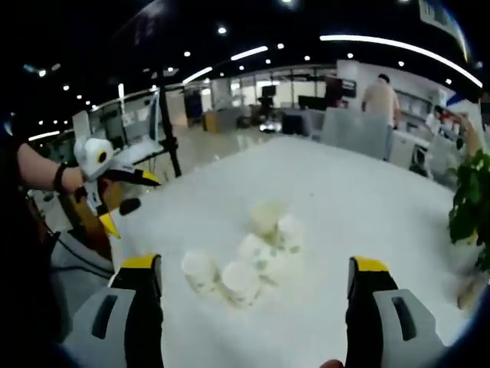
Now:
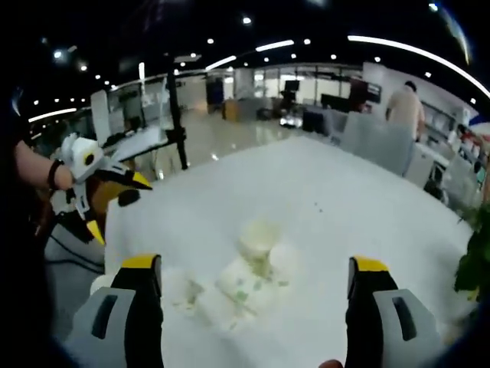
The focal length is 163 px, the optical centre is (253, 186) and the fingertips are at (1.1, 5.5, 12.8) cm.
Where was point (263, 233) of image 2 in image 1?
[269, 211]
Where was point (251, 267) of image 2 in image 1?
[263, 240]
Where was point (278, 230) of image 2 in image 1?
[281, 206]
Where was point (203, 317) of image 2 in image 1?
[225, 294]
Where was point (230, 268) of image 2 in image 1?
[244, 243]
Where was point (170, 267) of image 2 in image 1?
[188, 252]
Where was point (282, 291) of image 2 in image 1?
[295, 258]
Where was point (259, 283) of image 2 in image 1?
[274, 250]
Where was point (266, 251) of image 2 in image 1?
[274, 223]
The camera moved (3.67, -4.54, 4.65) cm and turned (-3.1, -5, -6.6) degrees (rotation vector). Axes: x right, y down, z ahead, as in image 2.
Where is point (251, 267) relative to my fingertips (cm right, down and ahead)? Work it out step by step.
Same point in image 1: (263, 240)
Lens distortion: too large to triangulate
Estimated depth ≈ 24.3 cm
Right of the camera ≈ -0.3 cm
Down from the camera ≈ 13.3 cm
Offset = (right, down, depth) − fingertips = (-0.3, 13.3, 24.3) − (1.1, 5.5, 12.8) = (-1.4, 7.8, 11.5) cm
Between the fingers? no
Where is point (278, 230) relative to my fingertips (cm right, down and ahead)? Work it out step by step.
Same point in image 1: (281, 206)
Lens distortion: small
Corrected for the turn = (281, 206) rotated by (3.1, 5, 6.6) degrees = (294, 201)
Disparity in y = 201 − 230 = -29 px
Pixels from centre = 201 − 186 = 15 px
Depth = (focal length × move down − pixels from centre × move ahead) / disparity = (163 × (-4.54) − 15 × 4.65) / (-29) = (-740.02 − 69.75) / (-29) = -809.77 / (-29) = 27.9 cm
Right of the camera ≈ 4.4 cm
Down from the camera ≈ 7.7 cm
Offset = (right, down, depth) − fingertips = (4.4, 7.7, 27.9) − (1.1, 5.5, 12.8) = (3.3, 2.2, 15.1) cm
Between the fingers? no
